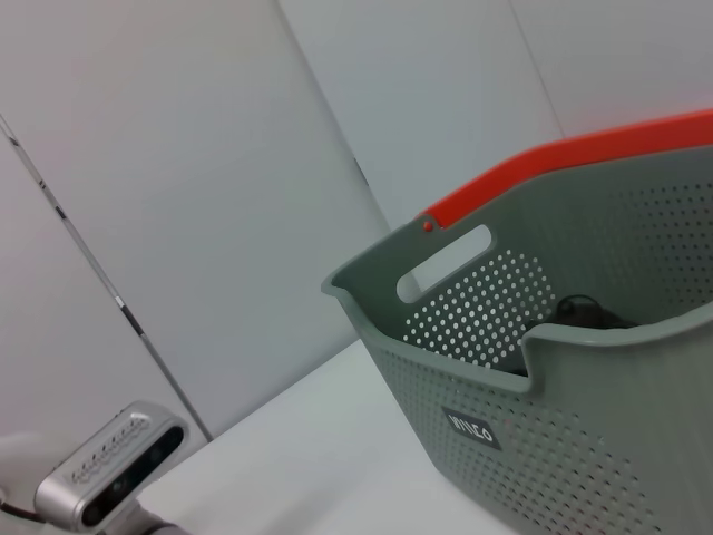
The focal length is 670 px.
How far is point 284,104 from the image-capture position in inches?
36.42

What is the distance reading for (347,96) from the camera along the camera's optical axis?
0.896m

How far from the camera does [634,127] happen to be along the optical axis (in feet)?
1.728

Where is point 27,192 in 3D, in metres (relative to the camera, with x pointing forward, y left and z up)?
(0.811, 0.400, 0.093)

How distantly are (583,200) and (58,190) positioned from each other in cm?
60.8

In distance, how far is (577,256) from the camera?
0.632 m

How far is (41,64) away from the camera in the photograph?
803 mm

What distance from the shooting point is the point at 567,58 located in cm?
57.6

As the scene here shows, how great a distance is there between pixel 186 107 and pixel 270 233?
196 mm

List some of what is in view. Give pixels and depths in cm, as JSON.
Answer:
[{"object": "bin", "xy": [579, 424], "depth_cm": 32.2}, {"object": "cut-out handle", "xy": [445, 262], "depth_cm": 91.6}, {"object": "red rim strip", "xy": [555, 164], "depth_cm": 60.5}]

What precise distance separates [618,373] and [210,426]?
736 millimetres

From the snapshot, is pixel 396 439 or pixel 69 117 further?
pixel 69 117

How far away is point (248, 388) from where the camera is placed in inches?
36.99

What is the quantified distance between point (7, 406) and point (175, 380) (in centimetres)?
19.7

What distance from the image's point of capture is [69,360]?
84.7 cm

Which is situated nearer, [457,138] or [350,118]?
[457,138]

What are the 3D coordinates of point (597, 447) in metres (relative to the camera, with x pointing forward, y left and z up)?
(0.323, -0.111, -0.084)

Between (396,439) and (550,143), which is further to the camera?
(396,439)
